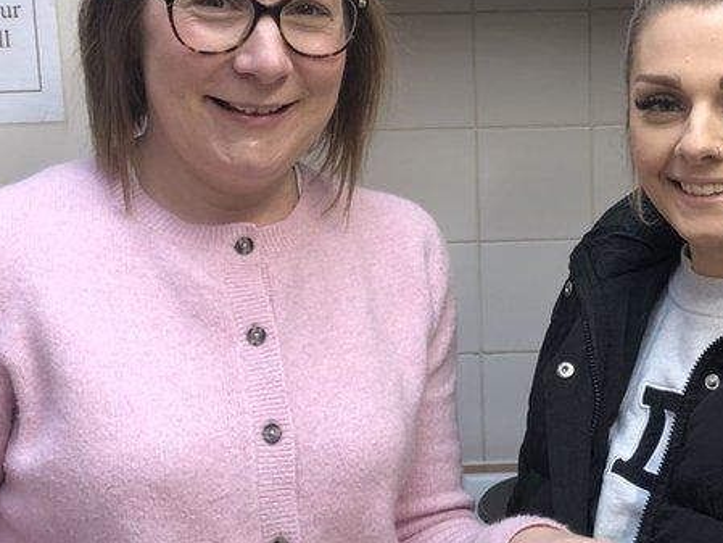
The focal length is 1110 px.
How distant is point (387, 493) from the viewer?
1.03 m

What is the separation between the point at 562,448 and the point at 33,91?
776mm

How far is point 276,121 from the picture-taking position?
981mm

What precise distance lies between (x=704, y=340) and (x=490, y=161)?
72 centimetres

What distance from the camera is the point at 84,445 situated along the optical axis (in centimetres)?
95

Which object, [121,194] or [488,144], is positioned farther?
[488,144]

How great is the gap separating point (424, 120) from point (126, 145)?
0.76 m

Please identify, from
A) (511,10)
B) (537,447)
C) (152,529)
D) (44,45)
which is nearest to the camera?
(152,529)

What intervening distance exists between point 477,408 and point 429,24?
61 centimetres

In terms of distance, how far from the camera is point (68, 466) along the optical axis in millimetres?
955

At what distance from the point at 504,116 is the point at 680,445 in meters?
0.82

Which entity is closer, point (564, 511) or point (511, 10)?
point (564, 511)

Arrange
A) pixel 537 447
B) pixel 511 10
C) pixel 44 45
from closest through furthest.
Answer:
pixel 537 447 → pixel 44 45 → pixel 511 10

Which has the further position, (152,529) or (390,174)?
(390,174)

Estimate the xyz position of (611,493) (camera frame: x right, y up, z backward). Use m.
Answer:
(0.24, -0.22, -1.07)

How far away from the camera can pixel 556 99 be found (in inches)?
67.1

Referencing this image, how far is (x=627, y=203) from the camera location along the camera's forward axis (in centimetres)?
122

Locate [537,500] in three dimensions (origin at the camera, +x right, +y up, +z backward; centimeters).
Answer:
(19, -24, -116)

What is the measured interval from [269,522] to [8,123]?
690mm

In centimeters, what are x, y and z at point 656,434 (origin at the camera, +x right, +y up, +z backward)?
(28, -16, -105)

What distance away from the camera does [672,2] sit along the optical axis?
1.00 meters

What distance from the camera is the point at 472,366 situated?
1.79m

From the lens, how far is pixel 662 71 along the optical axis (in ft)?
3.22
